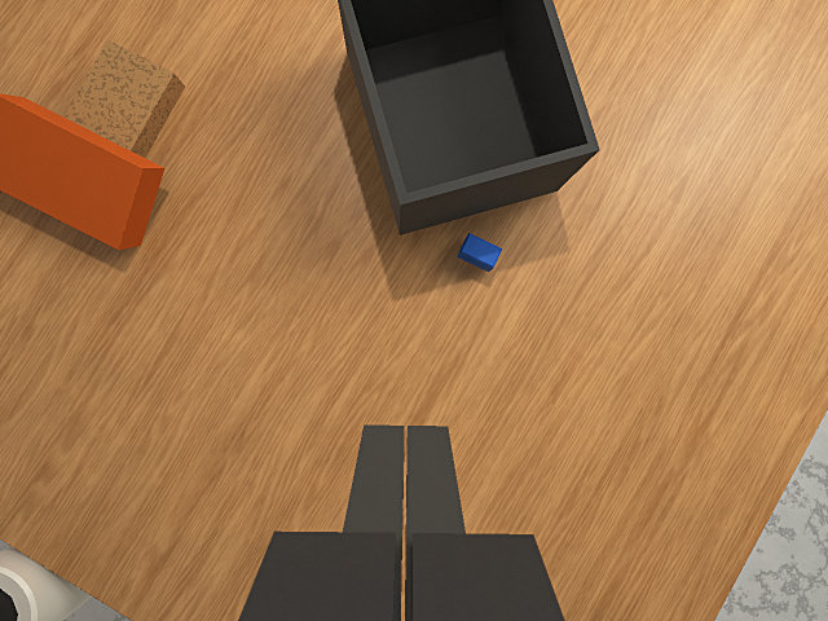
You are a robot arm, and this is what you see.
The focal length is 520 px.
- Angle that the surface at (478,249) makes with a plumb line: 90 degrees
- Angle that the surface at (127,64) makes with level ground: 0 degrees
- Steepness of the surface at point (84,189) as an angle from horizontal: 21 degrees
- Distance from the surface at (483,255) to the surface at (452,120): 139 mm
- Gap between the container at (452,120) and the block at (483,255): 20 mm
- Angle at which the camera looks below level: 86 degrees
